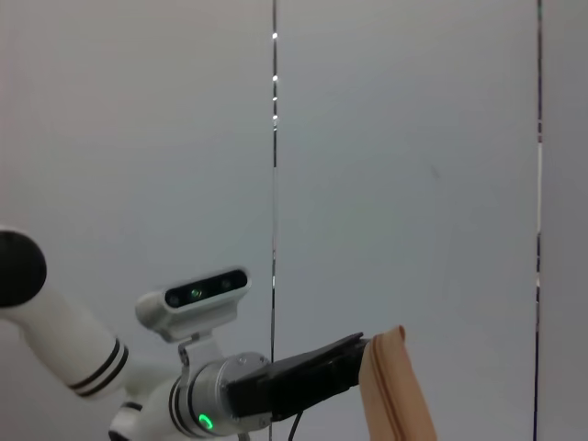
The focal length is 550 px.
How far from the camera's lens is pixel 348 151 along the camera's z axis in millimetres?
824

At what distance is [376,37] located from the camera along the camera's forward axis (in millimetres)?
824

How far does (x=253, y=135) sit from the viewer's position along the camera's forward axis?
81.3 cm

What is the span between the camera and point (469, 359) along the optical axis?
33.23 inches

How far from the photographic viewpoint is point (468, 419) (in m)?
0.84

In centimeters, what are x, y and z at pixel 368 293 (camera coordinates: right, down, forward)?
(10.2, 10.7, 83.1)

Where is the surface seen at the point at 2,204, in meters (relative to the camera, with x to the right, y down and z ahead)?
(-0.419, -0.024, 0.790)

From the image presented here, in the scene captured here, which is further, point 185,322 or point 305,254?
point 305,254

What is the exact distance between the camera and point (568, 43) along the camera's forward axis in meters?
0.84

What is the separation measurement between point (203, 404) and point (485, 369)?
21.34 inches

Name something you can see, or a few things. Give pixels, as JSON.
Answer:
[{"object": "tape", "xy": [391, 391]}]

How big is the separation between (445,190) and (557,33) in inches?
11.33

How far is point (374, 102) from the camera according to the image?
82.6cm

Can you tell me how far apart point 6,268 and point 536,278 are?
0.72 metres

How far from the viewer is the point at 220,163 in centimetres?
81.0

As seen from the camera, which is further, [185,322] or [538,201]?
[538,201]

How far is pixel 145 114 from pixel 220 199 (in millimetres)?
161

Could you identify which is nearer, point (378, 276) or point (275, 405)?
point (275, 405)
